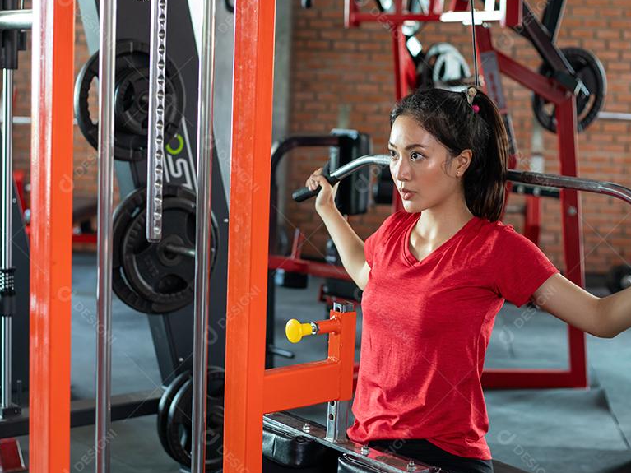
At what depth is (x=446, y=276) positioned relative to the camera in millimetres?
1756

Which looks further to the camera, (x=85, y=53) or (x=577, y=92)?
(x=85, y=53)

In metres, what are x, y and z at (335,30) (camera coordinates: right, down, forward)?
(0.18, -1.85, 8.47)

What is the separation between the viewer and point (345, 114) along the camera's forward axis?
8.41 meters

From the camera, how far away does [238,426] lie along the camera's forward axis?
5.08 feet

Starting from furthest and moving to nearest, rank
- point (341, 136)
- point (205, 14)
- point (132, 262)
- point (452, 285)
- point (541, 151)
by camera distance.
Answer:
point (541, 151) → point (341, 136) → point (132, 262) → point (452, 285) → point (205, 14)

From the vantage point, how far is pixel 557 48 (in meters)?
4.44

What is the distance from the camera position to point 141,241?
9.30 feet

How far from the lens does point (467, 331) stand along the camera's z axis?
1759 mm

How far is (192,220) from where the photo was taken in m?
2.99

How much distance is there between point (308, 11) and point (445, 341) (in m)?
7.04

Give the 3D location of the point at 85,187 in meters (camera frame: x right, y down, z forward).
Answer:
(-2.10, -0.45, 8.59)

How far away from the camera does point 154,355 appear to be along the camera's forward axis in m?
5.01

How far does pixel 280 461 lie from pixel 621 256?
694cm

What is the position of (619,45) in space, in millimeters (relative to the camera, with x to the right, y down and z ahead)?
(2614, -1639, 8115)

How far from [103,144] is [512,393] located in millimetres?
3532

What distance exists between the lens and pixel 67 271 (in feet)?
4.19

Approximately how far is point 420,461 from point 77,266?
6640 millimetres

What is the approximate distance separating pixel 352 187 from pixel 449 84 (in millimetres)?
681

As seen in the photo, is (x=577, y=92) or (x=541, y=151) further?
(x=541, y=151)

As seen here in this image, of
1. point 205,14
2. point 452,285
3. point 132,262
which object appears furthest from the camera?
point 132,262

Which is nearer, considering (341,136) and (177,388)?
(177,388)

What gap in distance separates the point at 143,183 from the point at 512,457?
1.66 metres
